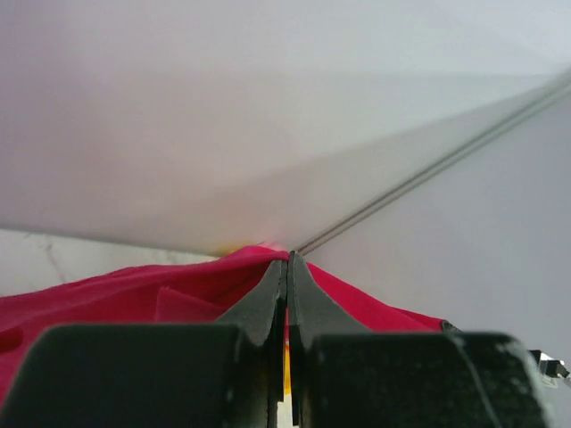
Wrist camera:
From where this photo was taken, how far away is the surface at [431, 217] in millimetres? A rough figure will do.

903 millimeters

The surface at [542, 148] is how far from the camera in millimetres? A rough figure will do.

779 millimeters

Which is closer to the camera if you compare the surface at [22, 185] and the surface at [379, 97]?

the surface at [22, 185]

If you stretched a string from the surface at [460, 305] straight to the surface at [379, 97], how long would it be in millimetres? A rough figure will do.

532 millimeters

Which is nearest the camera out of the surface at [251, 141] and the surface at [113, 135]?

the surface at [113, 135]

Are the camera and the surface at [460, 305] more than 1800 millimeters apart? True or false?

false

